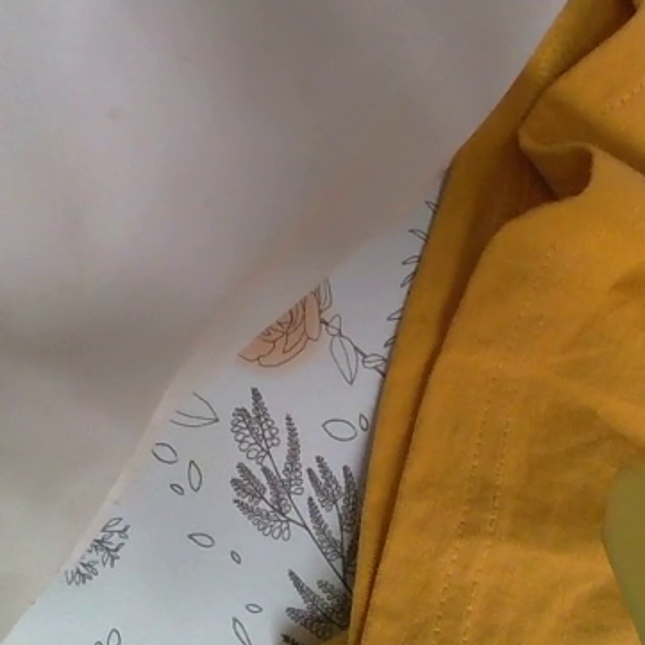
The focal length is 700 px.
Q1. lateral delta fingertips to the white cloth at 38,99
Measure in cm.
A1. Left by 3.5 cm

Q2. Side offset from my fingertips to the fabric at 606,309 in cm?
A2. Right by 8.7 cm

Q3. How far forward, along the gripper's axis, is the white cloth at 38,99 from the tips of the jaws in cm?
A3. 4.1 cm

